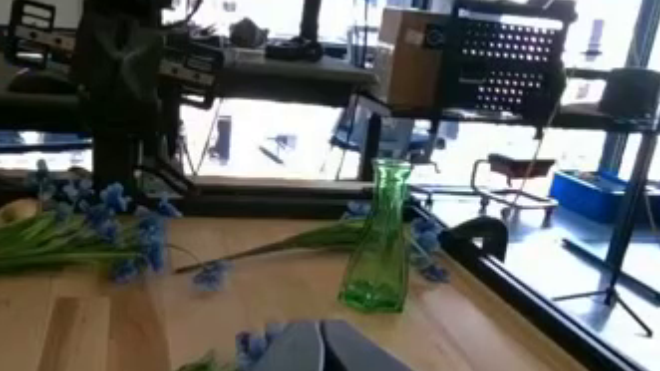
- larger camera distance the surface at x=537, y=66 or the surface at x=210, y=362: The surface at x=537, y=66
- farther from camera (the surface at x=473, y=194 vs the surface at x=393, y=40): The surface at x=473, y=194
- front-most of the surface at x=485, y=4, the surface at x=541, y=366: The surface at x=541, y=366
- the surface at x=481, y=106 z-depth: 2.51 m
- the surface at x=541, y=366 / the surface at x=481, y=106 distance: 2.08 m
